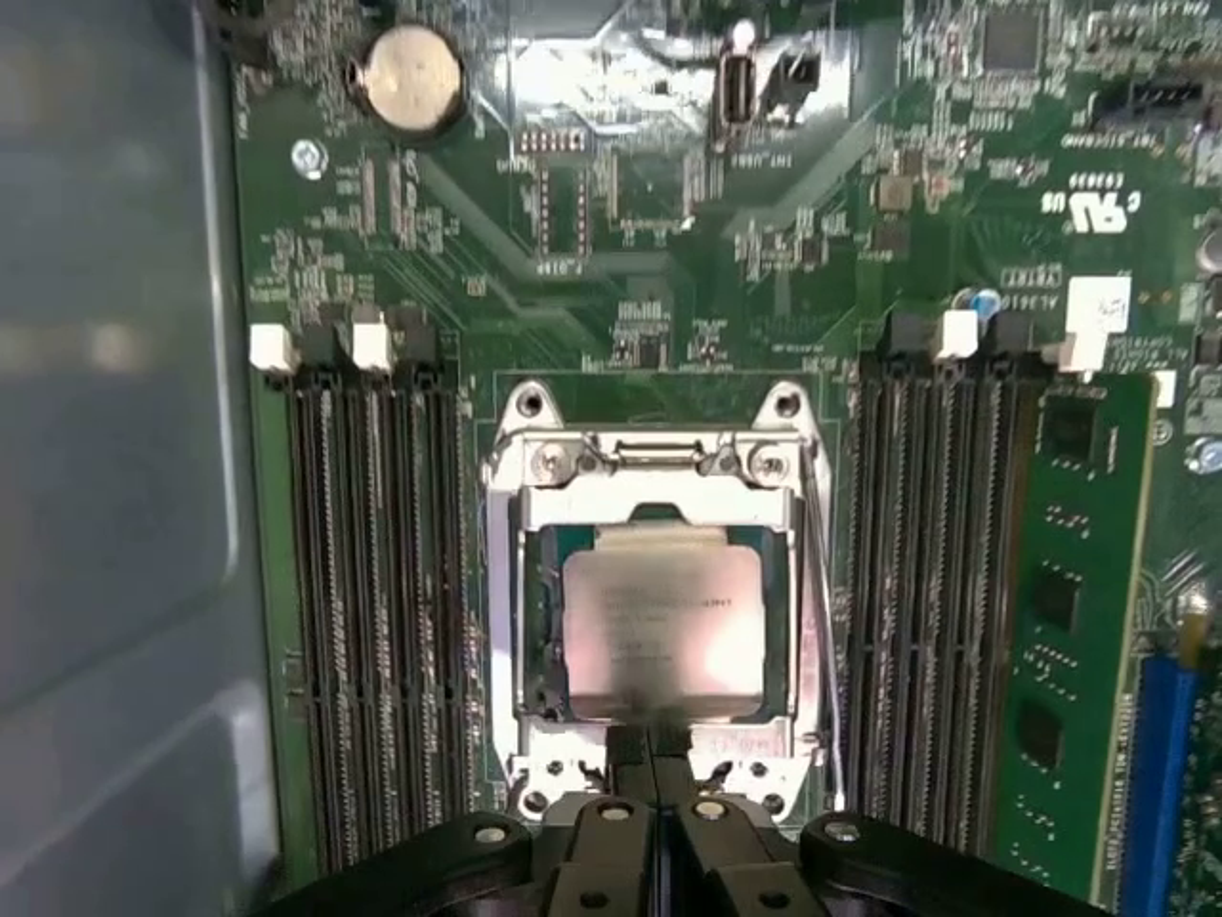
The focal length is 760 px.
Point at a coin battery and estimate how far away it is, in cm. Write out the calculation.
Pixel: (407, 83)
Edges: (375, 39), (448, 125)
Apparent span = √((448 − 375)² + (125 − 39)²) = 113 px
Physical span ≈ 2.2 cm
Depth = focal length × physical span / apparent span = 760 × 2.2 / 113 = 14.8 cm
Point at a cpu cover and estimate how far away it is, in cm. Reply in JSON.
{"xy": [661, 511], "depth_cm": 16.3}
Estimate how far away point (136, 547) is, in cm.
13.3
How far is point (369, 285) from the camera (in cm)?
16.4
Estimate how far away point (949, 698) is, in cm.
17.1
